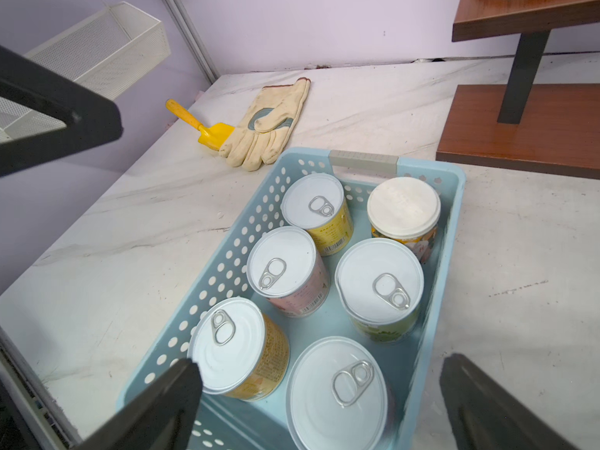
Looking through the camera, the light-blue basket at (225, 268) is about 28 cm away.
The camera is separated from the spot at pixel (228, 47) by 71 cm.
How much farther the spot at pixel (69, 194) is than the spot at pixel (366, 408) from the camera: 43 cm.
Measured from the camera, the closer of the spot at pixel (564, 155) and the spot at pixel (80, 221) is the spot at pixel (564, 155).
